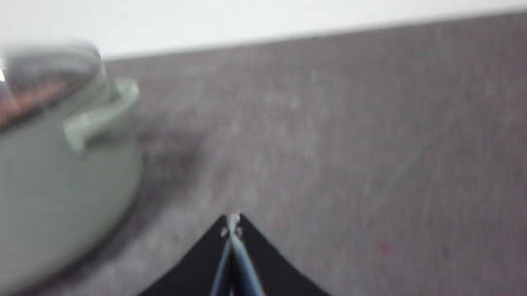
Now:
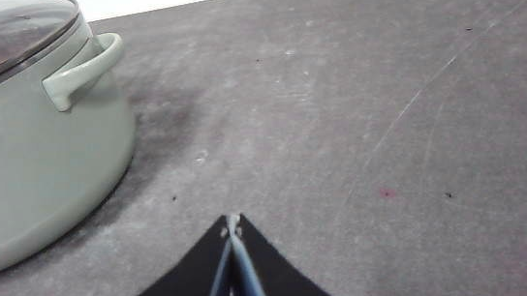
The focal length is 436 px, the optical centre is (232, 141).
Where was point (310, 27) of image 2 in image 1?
[315, 80]
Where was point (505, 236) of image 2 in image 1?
out of view
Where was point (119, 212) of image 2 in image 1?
[122, 250]
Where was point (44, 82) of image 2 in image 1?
[63, 126]
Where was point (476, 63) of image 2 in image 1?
[473, 126]
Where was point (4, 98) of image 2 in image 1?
[26, 135]
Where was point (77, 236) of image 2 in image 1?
[80, 274]
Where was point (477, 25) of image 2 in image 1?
[475, 90]
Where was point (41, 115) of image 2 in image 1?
[58, 153]
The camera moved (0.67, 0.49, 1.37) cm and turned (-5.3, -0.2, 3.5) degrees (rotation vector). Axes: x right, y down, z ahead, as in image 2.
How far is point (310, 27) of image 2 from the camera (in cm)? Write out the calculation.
In image 1: (315, 80)
Lens distortion: small
Without the rotation = (315, 80) rotated by (5.3, 0.2, -3.5) degrees = (313, 33)
Parallax in y = 33 - 27 = 6 px, too small to triangulate
Depth by eye ≈ 56.3 cm
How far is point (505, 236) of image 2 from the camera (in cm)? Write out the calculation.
In image 1: out of view, so can't triangulate
Depth by eye ≈ 24.5 cm
